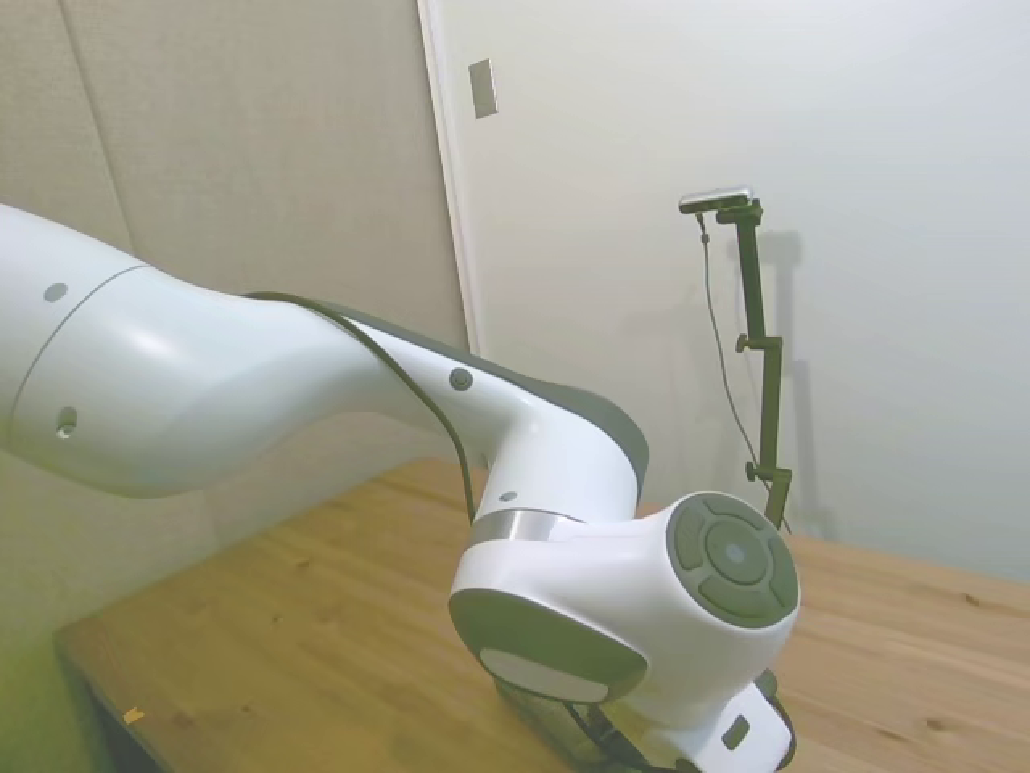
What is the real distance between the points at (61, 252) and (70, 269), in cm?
1.2
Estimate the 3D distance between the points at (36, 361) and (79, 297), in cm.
3.2
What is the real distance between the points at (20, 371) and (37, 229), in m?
0.07
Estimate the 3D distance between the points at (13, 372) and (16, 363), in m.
0.004
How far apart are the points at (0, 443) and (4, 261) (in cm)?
8.3
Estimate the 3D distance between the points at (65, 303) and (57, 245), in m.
0.04
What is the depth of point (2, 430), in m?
0.28
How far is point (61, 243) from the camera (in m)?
0.29
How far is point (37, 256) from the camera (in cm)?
27.8
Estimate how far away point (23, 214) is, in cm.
29.7
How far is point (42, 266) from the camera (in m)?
0.28
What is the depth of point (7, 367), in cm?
26.4
